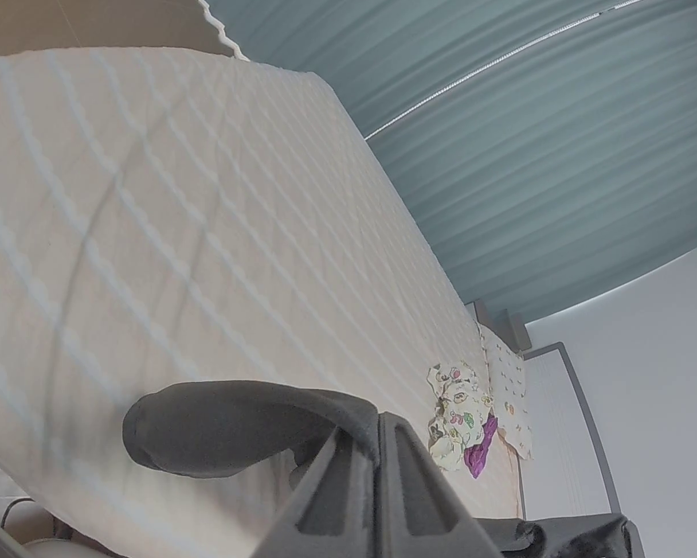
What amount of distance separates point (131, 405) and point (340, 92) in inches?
67.20

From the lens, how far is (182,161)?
0.398m

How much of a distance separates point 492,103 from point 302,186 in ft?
4.199

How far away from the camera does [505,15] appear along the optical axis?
1038mm

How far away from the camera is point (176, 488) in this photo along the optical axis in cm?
23.4

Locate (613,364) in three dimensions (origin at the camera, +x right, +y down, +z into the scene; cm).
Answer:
(149.8, 51.2, 128.8)

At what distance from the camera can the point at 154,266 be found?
0.313 m

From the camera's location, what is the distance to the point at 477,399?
0.812m

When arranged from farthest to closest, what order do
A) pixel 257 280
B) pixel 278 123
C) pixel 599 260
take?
pixel 599 260 → pixel 278 123 → pixel 257 280

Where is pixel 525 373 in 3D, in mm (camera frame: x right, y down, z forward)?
(1097, 603, 1635)

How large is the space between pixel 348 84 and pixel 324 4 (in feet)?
1.585

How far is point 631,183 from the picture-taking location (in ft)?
4.157

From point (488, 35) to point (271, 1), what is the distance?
4.014 ft

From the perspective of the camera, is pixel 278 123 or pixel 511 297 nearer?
pixel 278 123

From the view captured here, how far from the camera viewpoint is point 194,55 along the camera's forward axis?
0.487 meters

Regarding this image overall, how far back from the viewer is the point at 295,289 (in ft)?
1.680

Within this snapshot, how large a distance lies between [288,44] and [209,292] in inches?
67.32

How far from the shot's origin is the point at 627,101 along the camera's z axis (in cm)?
104.2

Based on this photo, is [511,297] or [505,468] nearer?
[505,468]

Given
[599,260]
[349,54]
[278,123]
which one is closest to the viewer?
[278,123]

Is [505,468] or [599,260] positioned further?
[599,260]

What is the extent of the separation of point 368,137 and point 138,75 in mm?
1385

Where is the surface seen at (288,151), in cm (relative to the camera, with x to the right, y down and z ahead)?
(-14.8, -30.6, 67.7)
